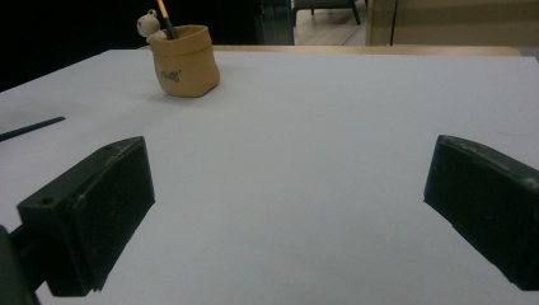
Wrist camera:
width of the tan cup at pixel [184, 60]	8 cm.
